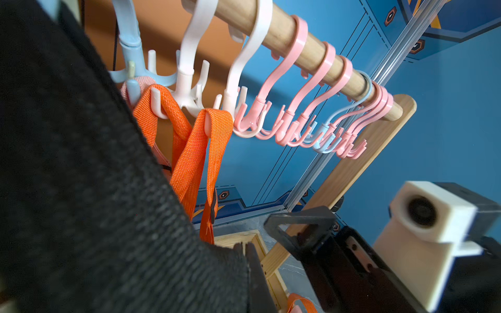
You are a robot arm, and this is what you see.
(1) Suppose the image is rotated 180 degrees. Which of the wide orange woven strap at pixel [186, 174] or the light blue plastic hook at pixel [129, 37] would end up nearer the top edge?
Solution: the wide orange woven strap
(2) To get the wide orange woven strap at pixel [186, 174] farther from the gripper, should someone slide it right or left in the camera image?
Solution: left
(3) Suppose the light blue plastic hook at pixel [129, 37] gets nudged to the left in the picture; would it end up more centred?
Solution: no
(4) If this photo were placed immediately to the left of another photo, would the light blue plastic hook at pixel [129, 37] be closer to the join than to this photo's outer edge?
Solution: no
